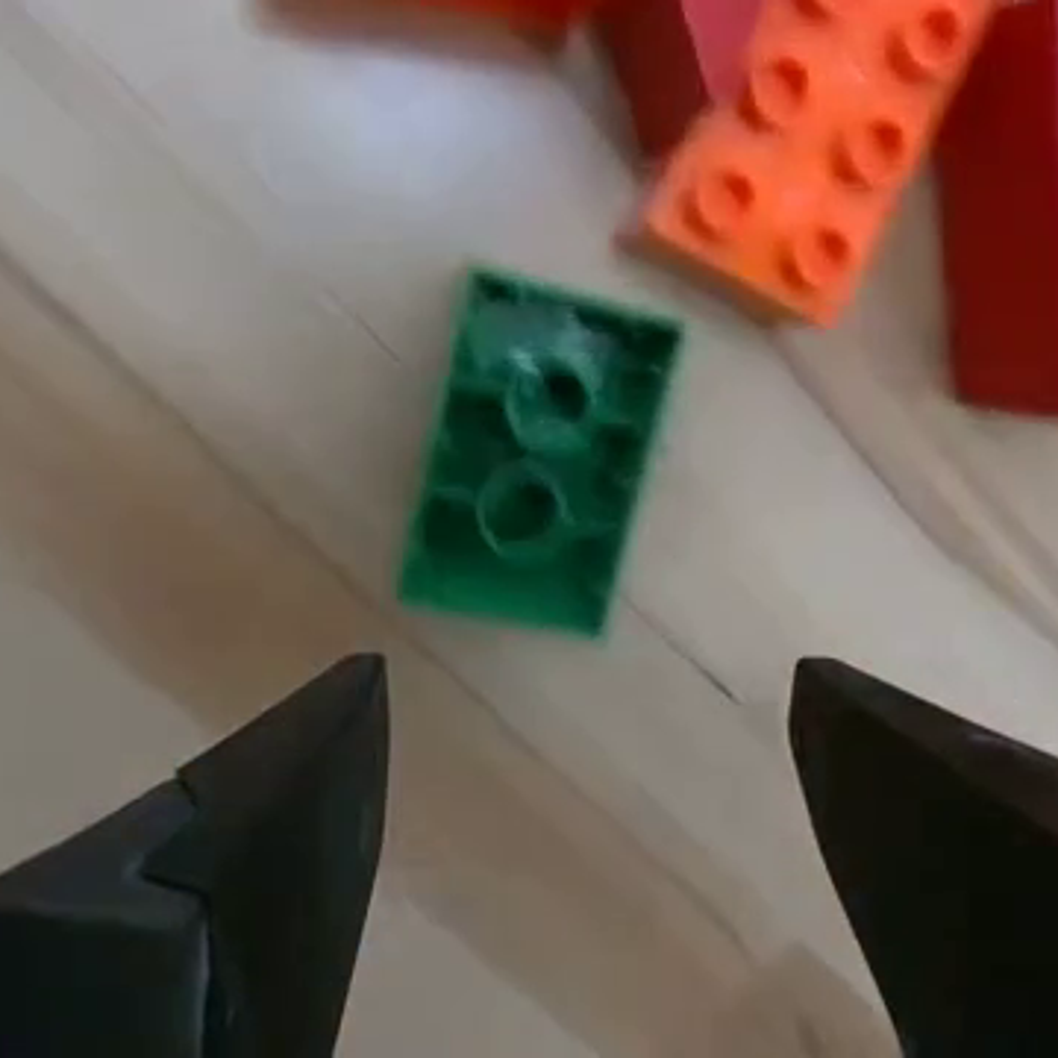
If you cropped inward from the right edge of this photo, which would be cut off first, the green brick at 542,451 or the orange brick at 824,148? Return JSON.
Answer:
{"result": "the orange brick"}
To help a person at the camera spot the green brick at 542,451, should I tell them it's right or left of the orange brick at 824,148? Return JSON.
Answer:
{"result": "left"}
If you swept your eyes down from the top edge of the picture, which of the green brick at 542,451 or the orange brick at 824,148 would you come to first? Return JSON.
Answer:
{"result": "the orange brick"}
